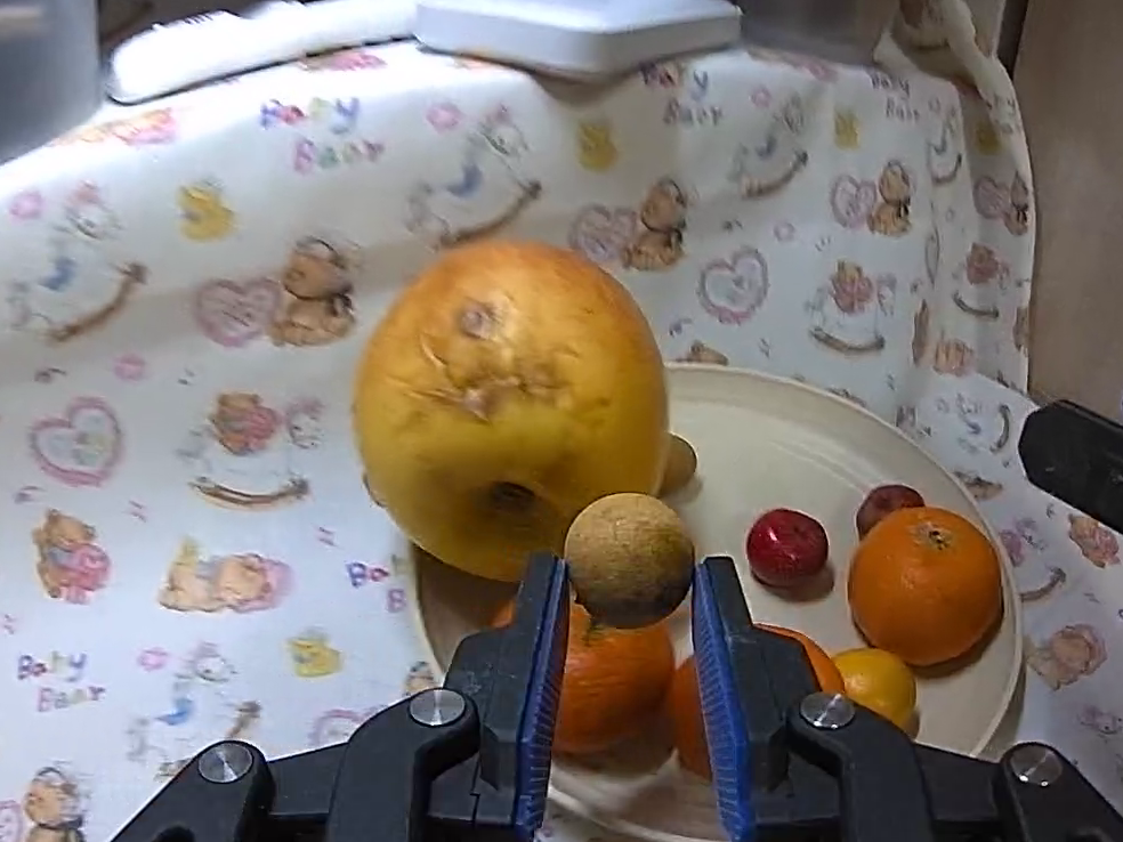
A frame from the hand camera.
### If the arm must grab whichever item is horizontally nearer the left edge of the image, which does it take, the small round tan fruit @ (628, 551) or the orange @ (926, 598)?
The small round tan fruit.

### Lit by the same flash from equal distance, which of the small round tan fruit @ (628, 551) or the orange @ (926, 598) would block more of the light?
The orange.

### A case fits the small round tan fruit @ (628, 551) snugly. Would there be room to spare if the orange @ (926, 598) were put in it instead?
No.

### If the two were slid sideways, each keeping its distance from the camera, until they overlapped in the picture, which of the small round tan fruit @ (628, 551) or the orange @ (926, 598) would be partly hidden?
The orange.

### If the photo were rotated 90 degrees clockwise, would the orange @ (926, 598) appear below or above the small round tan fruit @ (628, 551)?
Below.

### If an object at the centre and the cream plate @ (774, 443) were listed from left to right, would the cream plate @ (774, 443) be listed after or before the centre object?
After.

